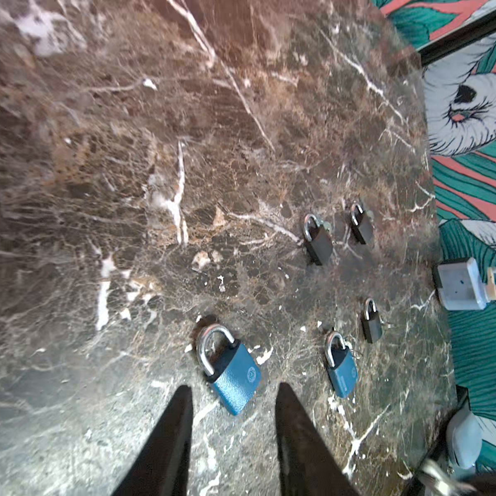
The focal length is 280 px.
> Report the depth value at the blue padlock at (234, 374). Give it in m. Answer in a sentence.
The depth of the blue padlock at (234, 374) is 0.204 meters.
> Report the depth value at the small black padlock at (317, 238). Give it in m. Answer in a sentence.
The depth of the small black padlock at (317, 238) is 0.290 meters.
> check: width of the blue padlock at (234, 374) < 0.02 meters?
No
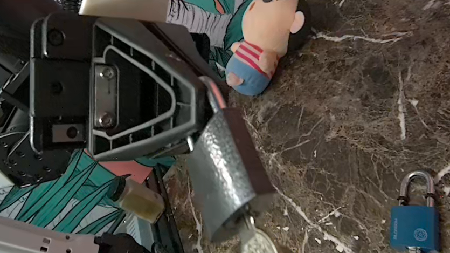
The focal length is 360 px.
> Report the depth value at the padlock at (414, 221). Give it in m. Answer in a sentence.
The depth of the padlock at (414, 221) is 0.321 meters.
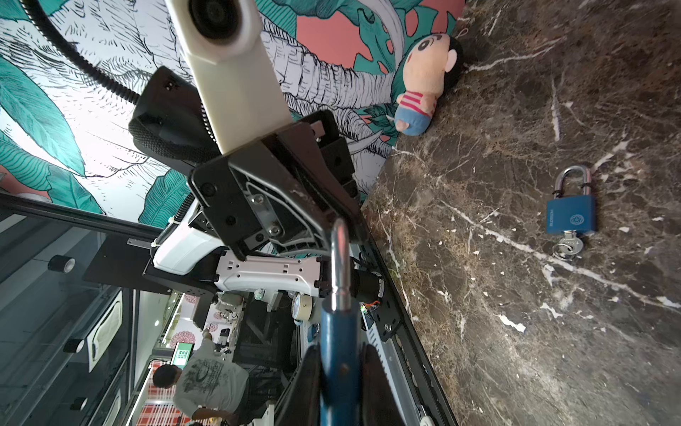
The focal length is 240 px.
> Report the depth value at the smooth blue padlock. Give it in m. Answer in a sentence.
The depth of the smooth blue padlock is 0.244 meters.
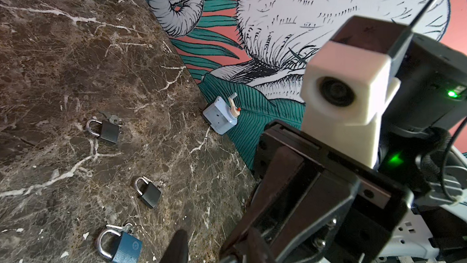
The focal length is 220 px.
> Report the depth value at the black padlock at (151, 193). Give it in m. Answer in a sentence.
The depth of the black padlock at (151, 193) is 0.377 meters.
